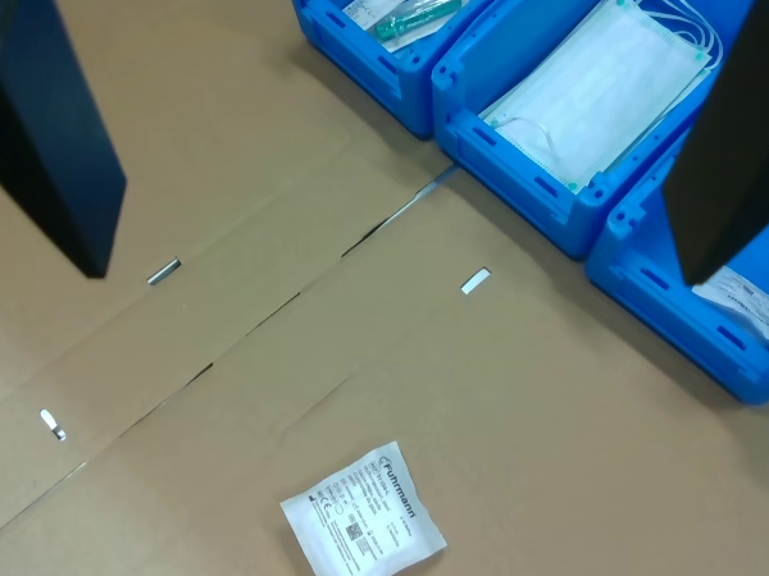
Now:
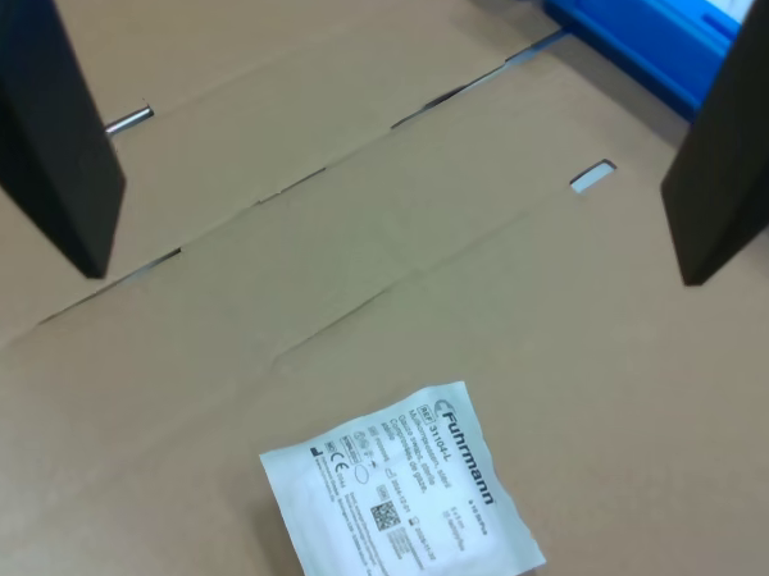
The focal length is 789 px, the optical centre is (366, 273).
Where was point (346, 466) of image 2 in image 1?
[330, 505]
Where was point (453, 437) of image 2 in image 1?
[390, 479]
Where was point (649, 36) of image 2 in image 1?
[505, 184]
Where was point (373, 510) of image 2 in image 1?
[347, 529]
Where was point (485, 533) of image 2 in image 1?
[410, 535]
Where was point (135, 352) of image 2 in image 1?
[194, 438]
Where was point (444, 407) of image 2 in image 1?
[384, 461]
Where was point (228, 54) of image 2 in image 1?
[224, 209]
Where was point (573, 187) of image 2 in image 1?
[462, 290]
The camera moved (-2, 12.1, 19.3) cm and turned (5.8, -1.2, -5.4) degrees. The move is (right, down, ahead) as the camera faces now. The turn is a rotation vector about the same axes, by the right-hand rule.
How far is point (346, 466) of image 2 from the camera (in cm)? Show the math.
In image 1: (330, 505)
Lens distortion: small
Without the rotation = (330, 505) rotated by (-5.8, 1.2, 5.4) degrees = (319, 590)
Parallax in y = 590 - 466 = 124 px
Pixels from centre = 590 - 273 = 317 px
Depth = (focal length * move down - pixels from centre * move ahead) / parallax = (789 * 12.1 - 317 * 19.3) / 124 = (9546.9 - 6118.1) / 124 = 3428.8 / 124 = 27.7 cm
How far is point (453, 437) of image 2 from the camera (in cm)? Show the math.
In image 1: (390, 479)
Lens distortion: small
Without the rotation = (390, 479) rotated by (-5.8, 1.2, 5.4) degrees = (384, 569)
Parallax in y = 569 - 437 = 132 px
Pixels from centre = 569 - 273 = 296 px
Depth = (focal length * move down - pixels from centre * move ahead) / parallax = (789 * 12.1 - 296 * 19.3) / 132 = (9546.9 - 5712.8) / 132 = 3834.1 / 132 = 29.0 cm
